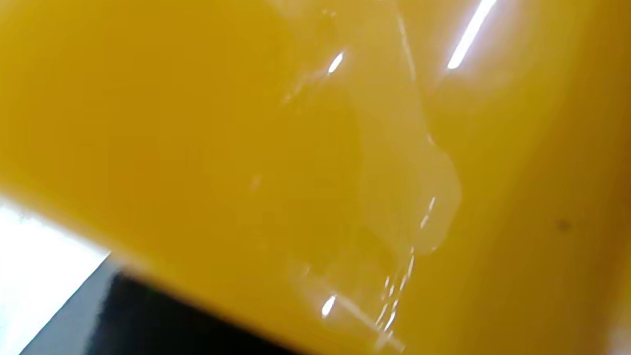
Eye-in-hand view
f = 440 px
Tell me the distance from the viewpoint to the point at [22, 336]. I need it in centimeters. 49.3
What's the distance to the point at [38, 342] from the camera position, in centimeters? 53.3
How far into the scene is the point at [36, 310], counting from the camera, in centimeters? 46.9
what depth is the point at [83, 276] at
I need it in centimeters. 51.6
Using depth, how far is the point at [36, 310] from the point at [38, 342], in centimeters? 9.1
